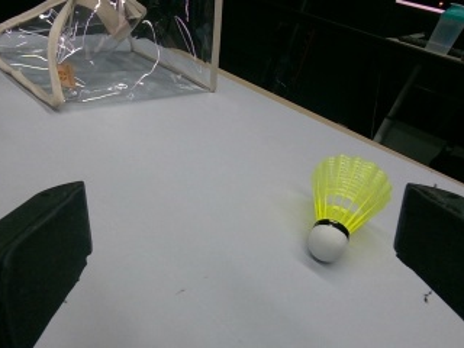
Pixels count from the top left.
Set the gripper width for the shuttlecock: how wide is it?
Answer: roughly 0.050 m
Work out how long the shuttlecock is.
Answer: roughly 0.077 m
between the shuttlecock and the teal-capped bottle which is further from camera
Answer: the teal-capped bottle
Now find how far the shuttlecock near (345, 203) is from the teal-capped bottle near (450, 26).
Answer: roughly 1.111 m
